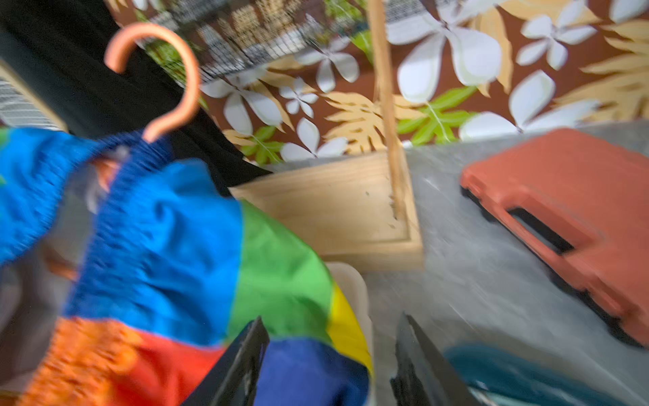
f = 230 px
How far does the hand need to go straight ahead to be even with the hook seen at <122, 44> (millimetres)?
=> approx. 108 millimetres
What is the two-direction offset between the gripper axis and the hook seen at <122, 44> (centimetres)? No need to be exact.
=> left by 13 centimetres, up by 11 centimetres
